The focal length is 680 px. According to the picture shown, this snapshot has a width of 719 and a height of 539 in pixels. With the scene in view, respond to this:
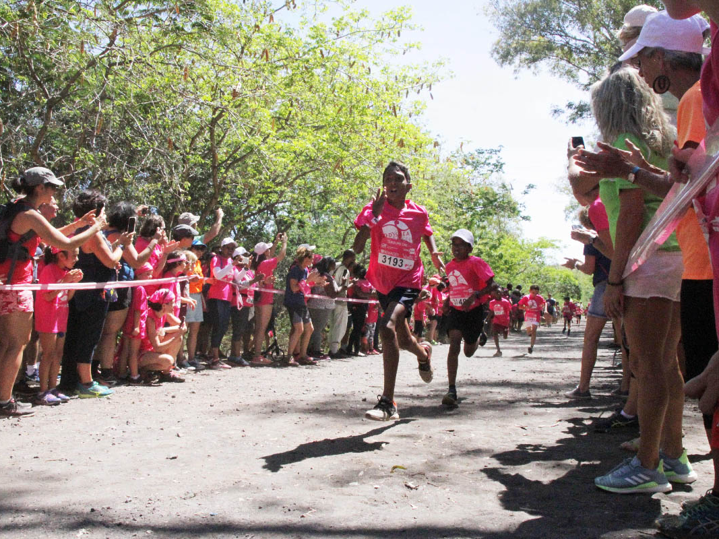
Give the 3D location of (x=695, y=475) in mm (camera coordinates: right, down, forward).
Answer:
(1848, 1131, 3741)

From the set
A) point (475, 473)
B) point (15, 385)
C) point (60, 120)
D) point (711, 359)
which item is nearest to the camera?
point (711, 359)

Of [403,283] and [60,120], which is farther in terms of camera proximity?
[60,120]

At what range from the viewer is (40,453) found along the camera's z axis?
4.52 m

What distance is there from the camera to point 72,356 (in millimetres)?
7180

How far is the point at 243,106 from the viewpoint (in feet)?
53.8

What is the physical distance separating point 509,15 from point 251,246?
1233 cm

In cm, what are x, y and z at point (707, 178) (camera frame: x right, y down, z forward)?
(87, -23, 171)

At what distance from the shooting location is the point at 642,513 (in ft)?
10.5

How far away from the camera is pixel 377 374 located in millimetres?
10360

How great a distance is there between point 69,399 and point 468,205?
3475 cm

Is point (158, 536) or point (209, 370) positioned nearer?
point (158, 536)

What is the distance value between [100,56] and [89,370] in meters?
6.58

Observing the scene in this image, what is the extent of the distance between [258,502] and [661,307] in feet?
7.47

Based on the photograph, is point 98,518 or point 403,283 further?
point 403,283

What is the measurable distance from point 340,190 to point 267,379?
13.1 metres

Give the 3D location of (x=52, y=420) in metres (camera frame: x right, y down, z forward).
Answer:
(-2.62, 1.29, 5.80)

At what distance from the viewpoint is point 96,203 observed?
23.3 ft

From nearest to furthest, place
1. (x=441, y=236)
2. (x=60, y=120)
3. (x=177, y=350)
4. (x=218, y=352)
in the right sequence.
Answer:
(x=177, y=350), (x=218, y=352), (x=60, y=120), (x=441, y=236)

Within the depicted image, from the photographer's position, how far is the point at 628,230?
3590mm

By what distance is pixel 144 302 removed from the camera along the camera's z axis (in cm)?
845

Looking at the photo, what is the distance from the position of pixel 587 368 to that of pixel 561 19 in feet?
59.9

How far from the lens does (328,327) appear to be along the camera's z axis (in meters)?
16.1
